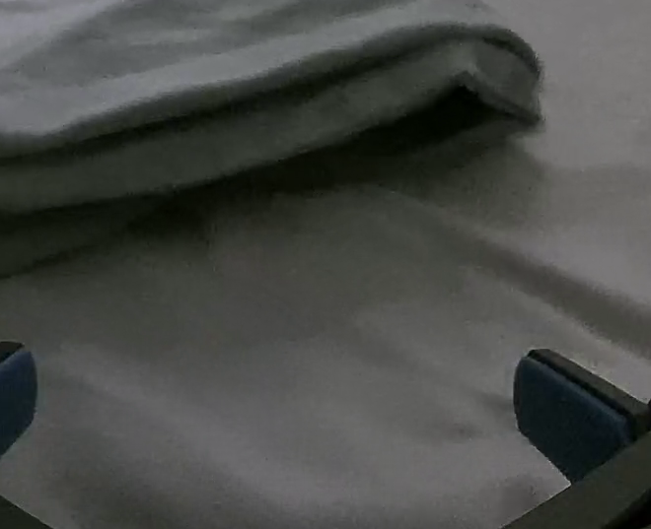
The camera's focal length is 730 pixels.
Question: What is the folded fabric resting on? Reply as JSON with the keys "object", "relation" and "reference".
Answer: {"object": "folded grey fabric", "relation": "on", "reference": "wrinkled greyish cloth surface"}

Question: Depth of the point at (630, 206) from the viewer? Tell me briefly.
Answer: It's roughly 22.0 centimetres from the lens.

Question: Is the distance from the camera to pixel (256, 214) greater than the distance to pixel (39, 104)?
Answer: Yes.

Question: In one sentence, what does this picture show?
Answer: It shows a dim close-up of folded grey cloth on a wrinkled fabric surface, with the blue-padded fingers of a gripper at the lower edges.

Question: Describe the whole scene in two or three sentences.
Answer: A folded piece of grey fabric lies at the upper left on a greyish, slightly wrinkled cloth surface. Two dark gripper fingers with blue pads reach in from the lower left and lower right. The lighting is dim, and there is a dark shadow under the edge of the fold.

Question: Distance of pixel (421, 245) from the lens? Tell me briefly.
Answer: 21.3 centimetres or so.

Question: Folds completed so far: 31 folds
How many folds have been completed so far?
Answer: 31 folds

